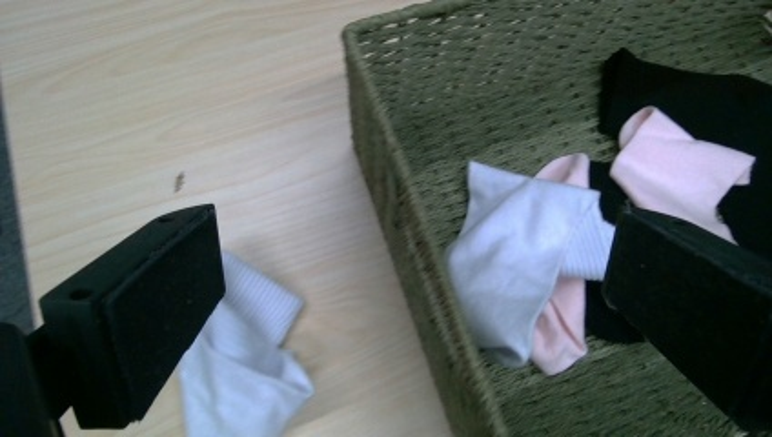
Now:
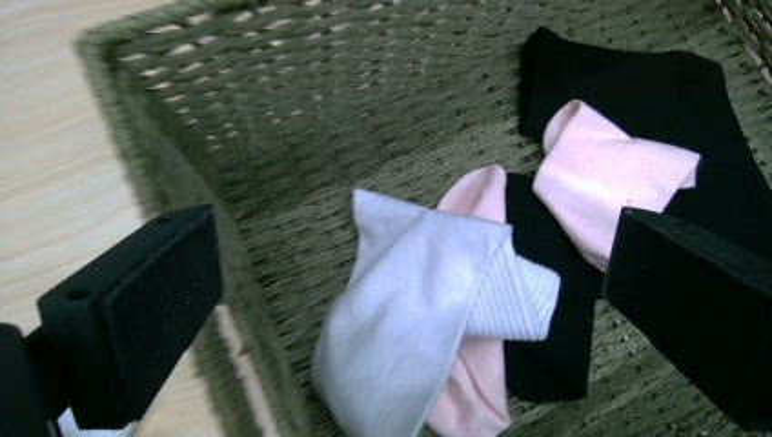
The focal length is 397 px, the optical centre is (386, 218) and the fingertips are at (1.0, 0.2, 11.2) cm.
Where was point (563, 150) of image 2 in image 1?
[637, 144]
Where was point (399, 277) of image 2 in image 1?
[508, 226]
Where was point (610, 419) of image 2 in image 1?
[667, 366]
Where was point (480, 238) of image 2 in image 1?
[574, 199]
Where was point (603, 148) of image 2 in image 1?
[671, 146]
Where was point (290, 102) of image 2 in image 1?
[432, 90]
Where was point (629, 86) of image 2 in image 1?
[694, 99]
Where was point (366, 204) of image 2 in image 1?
[479, 173]
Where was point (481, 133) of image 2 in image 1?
[567, 129]
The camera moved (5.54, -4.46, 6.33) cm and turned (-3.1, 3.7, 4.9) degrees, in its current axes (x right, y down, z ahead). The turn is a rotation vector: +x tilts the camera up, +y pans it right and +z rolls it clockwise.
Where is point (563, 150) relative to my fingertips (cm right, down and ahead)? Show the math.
Same point in image 1: (637, 144)
Lens distortion: small
Without the rotation = (637, 144) rotated by (3.1, -3.7, -4.9) degrees = (598, 105)
Shift in y = 105 - 150 = -45 px
Pixels from centre = 105 - 218 = -113 px
Depth = (focal length × move down - pixels from centre × move ahead) / shift = (397 × (-4.46) - (-113) × 6.33) / (-45) = (-1770.62 - (-715.29)) / (-45) = -1055.33 / (-45) = 23.5 cm
Right of the camera = (x - centre x) × depth / focal length = (563 - 386) × 23.5 / 397 = 10.5 cm
Down from the camera = (y - centre y) × depth / focal length = (150 - 218) × 23.5 / 397 = -4.0 cm
From the fingertips = (right, down, depth) - fingertips = (10.5, -4.0, 23.5) - (1.0, 0.2, 11.2) = (9.5, -4.2, 12.3) cm
If I closed now, would that point be between the fingertips? no
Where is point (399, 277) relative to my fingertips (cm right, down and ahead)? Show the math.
Same point in image 1: (508, 226)
Lens distortion: small
Without the rotation = (508, 226) rotated by (3.1, -3.7, -4.9) degrees = (480, 195)
Shift in y = 195 - 277 = -82 px
Pixels from centre = 195 - 218 = -23 px
Depth = (focal length × move down - pixels from centre × move ahead) / shift = (397 × (-4.46) - (-23) × 6.33) / (-82) = (-1770.62 - (-145.59)) / (-82) = -1625.03 / (-82) = 19.8 cm
Right of the camera = (x - centre x) × depth / focal length = (399 - 386) × 19.8 / 397 = 0.6 cm
Down from the camera = (y - centre y) × depth / focal length = (277 - 218) × 19.8 / 397 = 2.9 cm
From the fingertips = (right, down, depth) - fingertips = (0.6, 2.9, 19.8) - (1.0, 0.2, 11.2) = (-0.4, 2.7, 8.6) cm
If I closed now, would that point be between the fingertips? no
